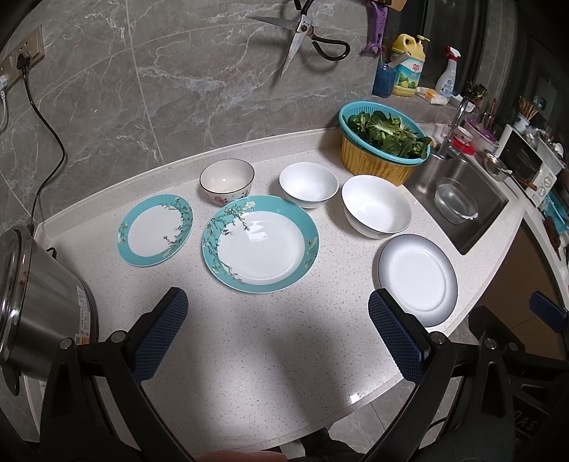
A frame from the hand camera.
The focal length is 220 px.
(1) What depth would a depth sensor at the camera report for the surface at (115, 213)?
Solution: 0.457 m.
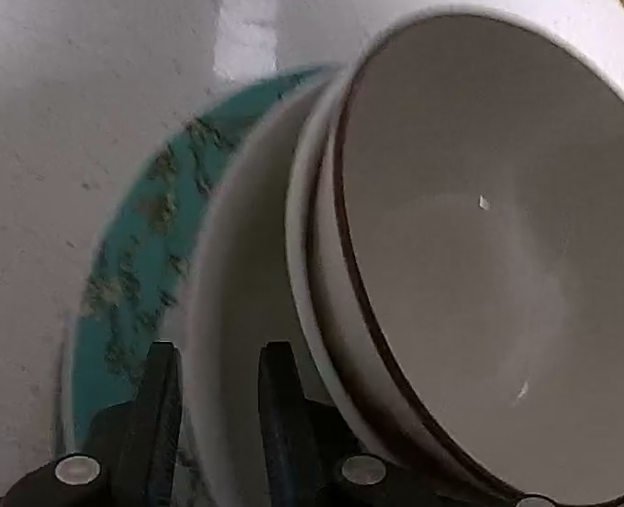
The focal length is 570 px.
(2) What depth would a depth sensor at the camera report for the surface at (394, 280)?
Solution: 0.141 m.
